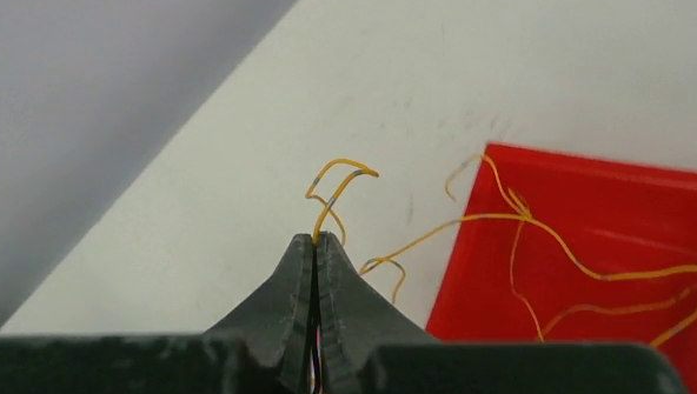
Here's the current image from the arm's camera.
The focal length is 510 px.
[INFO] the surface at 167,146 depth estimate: 50.8 cm
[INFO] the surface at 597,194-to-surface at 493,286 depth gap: 5.2 cm
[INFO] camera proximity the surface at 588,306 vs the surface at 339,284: the surface at 339,284
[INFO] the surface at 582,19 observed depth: 37.7 cm
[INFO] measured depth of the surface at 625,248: 29.3 cm
